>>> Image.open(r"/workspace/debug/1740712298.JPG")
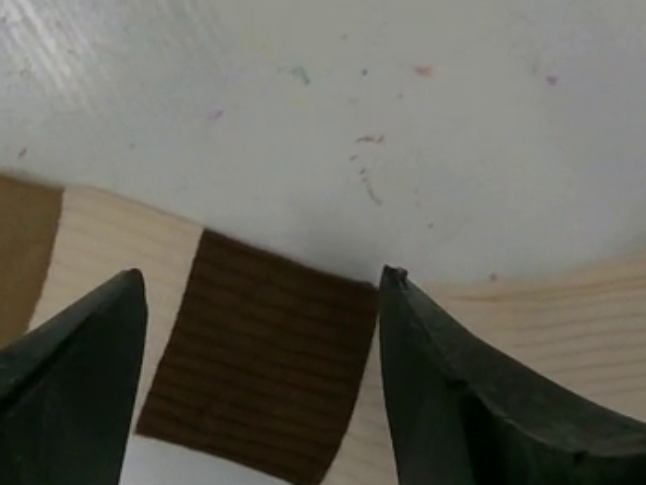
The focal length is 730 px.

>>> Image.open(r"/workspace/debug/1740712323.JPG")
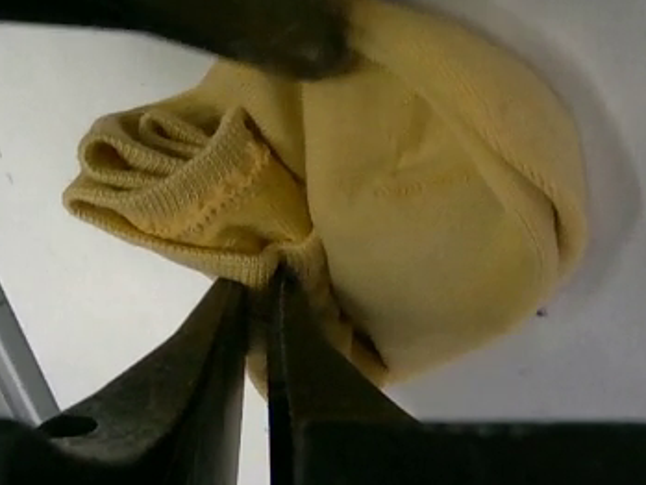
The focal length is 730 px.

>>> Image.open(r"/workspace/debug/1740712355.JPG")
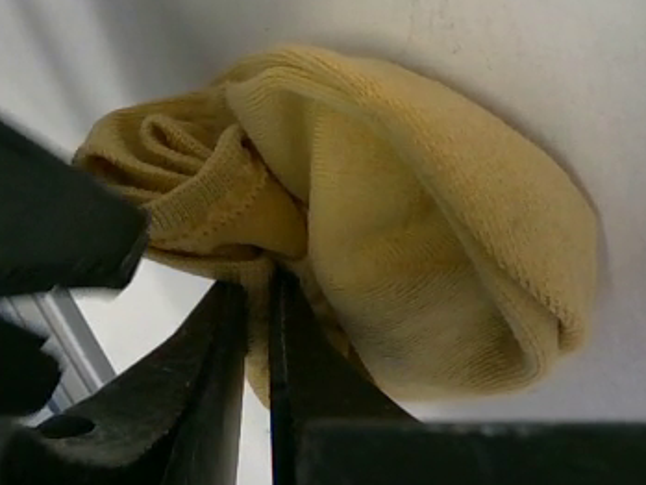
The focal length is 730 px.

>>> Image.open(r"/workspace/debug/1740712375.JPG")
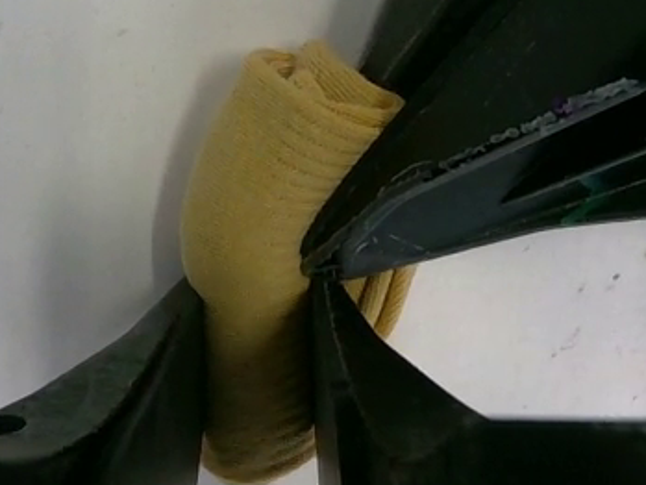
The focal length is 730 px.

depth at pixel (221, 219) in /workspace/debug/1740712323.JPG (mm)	132
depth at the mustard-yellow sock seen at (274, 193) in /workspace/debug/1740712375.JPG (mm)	118
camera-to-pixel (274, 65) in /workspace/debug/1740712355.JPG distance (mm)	110
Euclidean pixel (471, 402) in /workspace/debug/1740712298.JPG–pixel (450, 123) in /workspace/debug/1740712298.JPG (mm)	165
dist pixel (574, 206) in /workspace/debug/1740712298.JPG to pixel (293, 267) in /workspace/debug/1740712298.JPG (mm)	95
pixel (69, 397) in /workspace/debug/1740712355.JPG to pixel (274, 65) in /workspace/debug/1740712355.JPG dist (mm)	259
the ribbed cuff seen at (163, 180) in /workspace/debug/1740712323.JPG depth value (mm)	129
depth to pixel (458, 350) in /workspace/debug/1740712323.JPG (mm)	137
